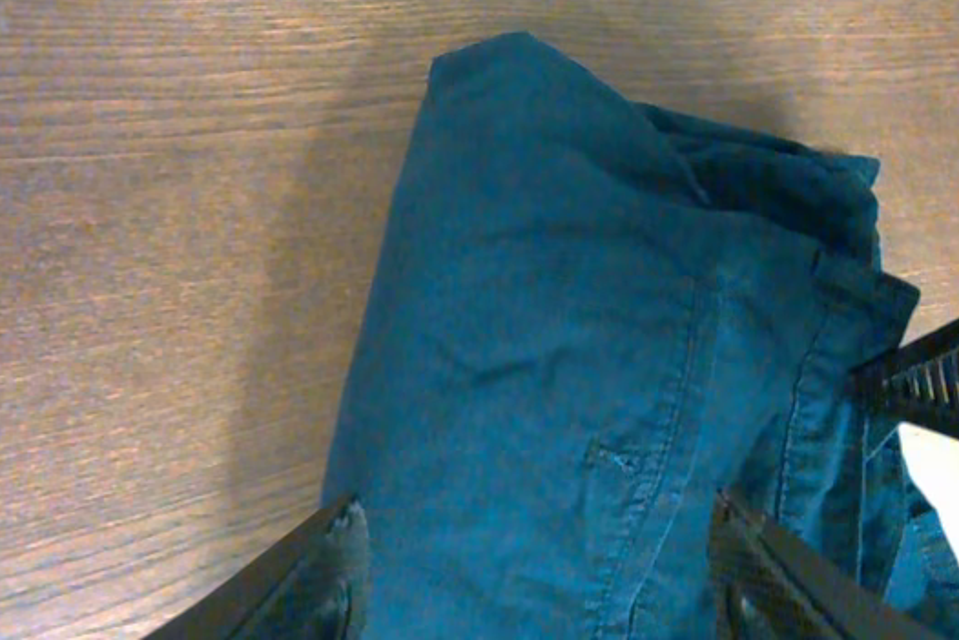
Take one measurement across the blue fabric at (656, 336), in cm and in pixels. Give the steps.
Actual size ≈ 23.5 cm
Endpoints: (360, 336), (899, 336)
Size in pixels = 899 − 360 = 539 px
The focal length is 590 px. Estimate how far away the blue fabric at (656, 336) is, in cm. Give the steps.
Distance from the camera = focal length × actual size ÷ size in pixels = 590 × 23.5 ÷ 539 = 25.7 cm
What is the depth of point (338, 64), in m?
0.251
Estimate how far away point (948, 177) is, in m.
0.324
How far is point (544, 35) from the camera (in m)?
0.276
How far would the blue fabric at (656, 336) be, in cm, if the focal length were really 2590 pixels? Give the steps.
Distance from the camera = focal length × actual size ÷ size in pixels = 2590 × 23.5 ÷ 539 = 112.9 cm
